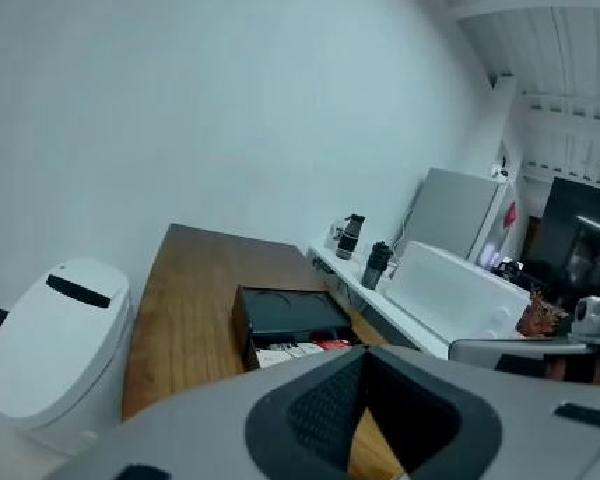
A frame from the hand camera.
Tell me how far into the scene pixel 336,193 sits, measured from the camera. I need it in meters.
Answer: Approximately 1.117 m.
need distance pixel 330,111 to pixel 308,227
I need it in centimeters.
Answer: Somewhere around 59.7 cm.
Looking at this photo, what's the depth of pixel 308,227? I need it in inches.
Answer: I'd say 44.6 in.
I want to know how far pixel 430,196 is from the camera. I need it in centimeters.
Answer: Its depth is about 114.9 cm.
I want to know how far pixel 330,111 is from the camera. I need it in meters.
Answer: Depth: 0.934 m.
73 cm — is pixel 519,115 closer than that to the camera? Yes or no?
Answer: No
